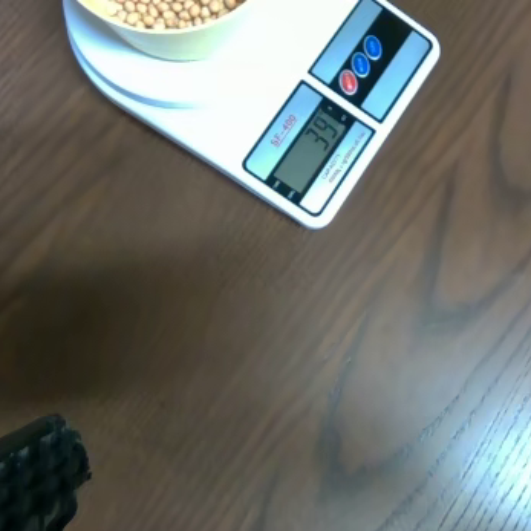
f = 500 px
(1) Distance and direction, both horizontal and vertical, from the gripper's aim to the bowl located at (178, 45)?
Solution: Left 7.1 cm / up 6.7 cm.
(2) Give me the in-plane correction for aiming the gripper at the display.
Solution: Right 0.3 cm / up 1.8 cm.
(3) Sideways distance, fingertips to the scale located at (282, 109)?
Solution: Left 2.2 cm.
